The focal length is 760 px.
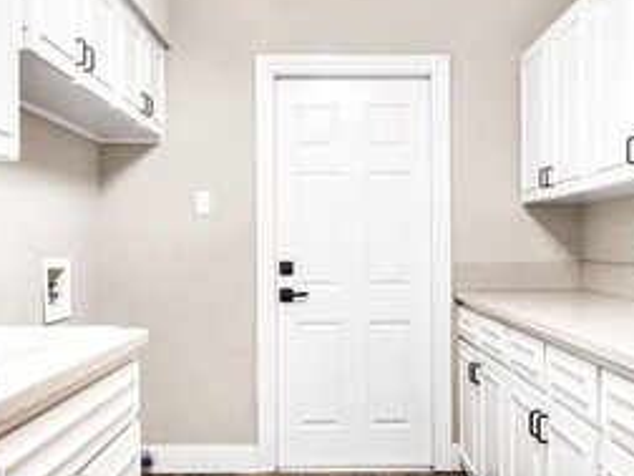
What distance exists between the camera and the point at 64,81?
2392 millimetres

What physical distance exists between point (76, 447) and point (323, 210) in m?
2.46

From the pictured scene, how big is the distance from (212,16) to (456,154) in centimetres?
140

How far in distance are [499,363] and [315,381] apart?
1.21 meters

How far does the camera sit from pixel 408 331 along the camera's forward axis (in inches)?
151

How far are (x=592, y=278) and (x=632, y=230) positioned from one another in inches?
19.5

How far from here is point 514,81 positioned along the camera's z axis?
381cm

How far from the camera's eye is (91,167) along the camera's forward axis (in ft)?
12.0

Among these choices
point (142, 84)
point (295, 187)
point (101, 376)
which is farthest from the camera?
point (295, 187)

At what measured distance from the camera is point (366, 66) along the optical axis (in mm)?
3796

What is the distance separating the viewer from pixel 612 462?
5.78ft

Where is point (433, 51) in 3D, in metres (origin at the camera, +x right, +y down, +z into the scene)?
(0.59, -0.94, 3.80)

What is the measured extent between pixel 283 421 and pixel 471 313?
1.12 m

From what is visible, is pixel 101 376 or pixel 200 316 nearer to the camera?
pixel 101 376

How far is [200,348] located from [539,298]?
1.67m

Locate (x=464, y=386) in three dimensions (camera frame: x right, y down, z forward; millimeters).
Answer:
(715, 717, 3678)

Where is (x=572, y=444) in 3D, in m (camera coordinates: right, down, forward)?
(0.69, 0.56, 2.04)

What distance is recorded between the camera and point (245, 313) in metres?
3.83

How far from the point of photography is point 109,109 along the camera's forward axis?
289 cm

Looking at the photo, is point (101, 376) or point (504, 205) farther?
point (504, 205)

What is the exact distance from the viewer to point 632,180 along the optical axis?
250cm

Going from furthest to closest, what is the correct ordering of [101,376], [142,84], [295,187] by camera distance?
[295,187], [142,84], [101,376]

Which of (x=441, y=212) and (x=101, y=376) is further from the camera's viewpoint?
(x=441, y=212)
